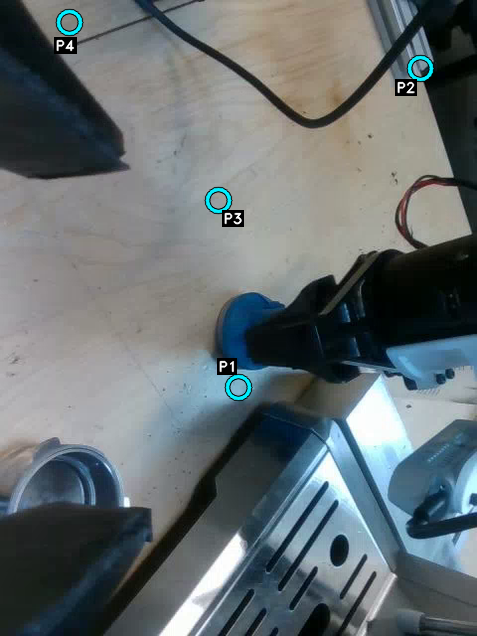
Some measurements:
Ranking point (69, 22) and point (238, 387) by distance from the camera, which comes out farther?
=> Point (238, 387).
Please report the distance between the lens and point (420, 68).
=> About 549 mm.
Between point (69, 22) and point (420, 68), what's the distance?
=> About 348 mm.
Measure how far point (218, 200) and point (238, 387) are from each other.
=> About 123 mm.
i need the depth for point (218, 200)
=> About 393 mm.
